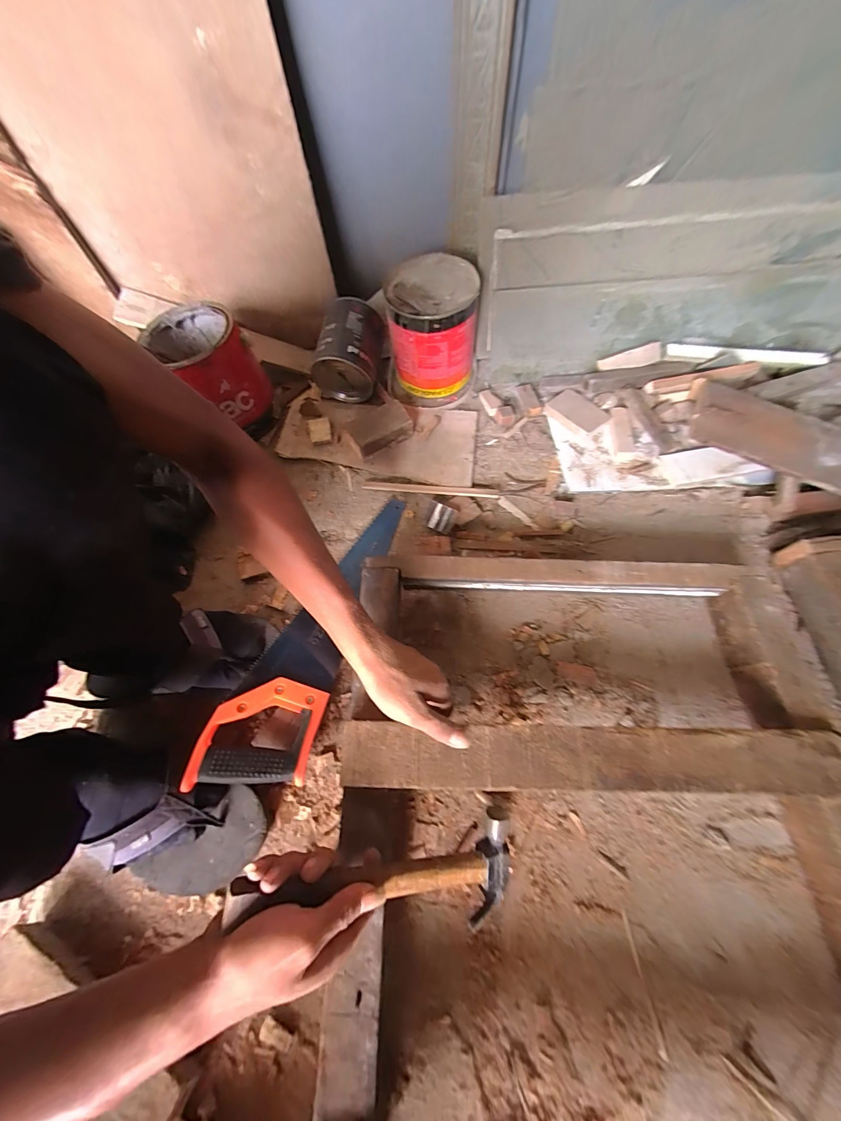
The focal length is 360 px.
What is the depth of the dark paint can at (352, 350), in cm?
65.6
